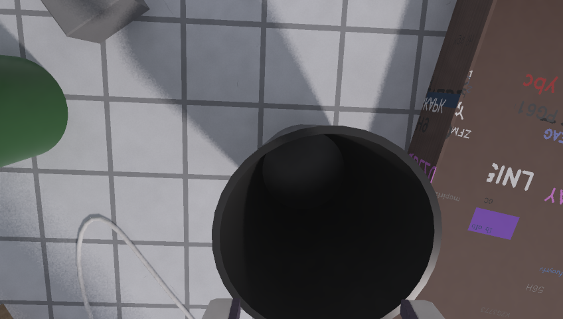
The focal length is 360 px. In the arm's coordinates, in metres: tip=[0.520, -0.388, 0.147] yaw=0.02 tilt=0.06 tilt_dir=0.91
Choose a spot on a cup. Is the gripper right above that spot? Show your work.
Cup: at (326, 226)
Spot straight below the gripper: (292, 175)
Offset right in the image ≈ 0.020 m
Offset up in the image ≈ -0.025 m
Image right, in the arm's axes = (cos(yaw), sin(yaw)) = (cos(0.02), sin(0.02)) = (1.000, 0.020)
Image up, in the arm's axes = (-sin(yaw), cos(yaw)) = (-0.020, 1.000)
Move = offset right × image right + offset up × image up = 0.020 × (1.000, 0.020) + (-0.025) × (-0.020, 1.000) = (0.021, -0.025) m
Target = tip + move = (0.520, -0.388) + (0.021, -0.025) = (0.541, -0.413) m
Distance to move = √(0.021² + (-0.025)²) = 0.033 m
Lined up (within 0.02 m)? 0.033 ≥ 0.02, so no
